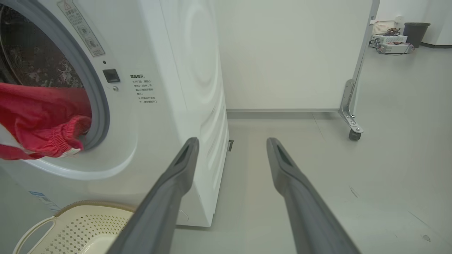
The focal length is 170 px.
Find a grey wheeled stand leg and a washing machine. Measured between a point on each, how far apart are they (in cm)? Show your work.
Grey wheeled stand leg: pixel (357, 131), depth ≈ 77.5 cm
Washing machine: pixel (129, 49), depth ≈ 24.1 cm
Offset in the image plane ≈ 75.0 cm
Depth offset = 77.5 - 24.1 = 53.4 cm
Distance = √(offset in the image plane² + depth offset²) = √(75.0² + 53.4²) = 92.1 cm
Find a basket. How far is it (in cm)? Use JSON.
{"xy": [90, 221], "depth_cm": 51.7}
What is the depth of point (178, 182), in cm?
8.0
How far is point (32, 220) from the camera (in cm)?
61.9
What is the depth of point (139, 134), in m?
0.327
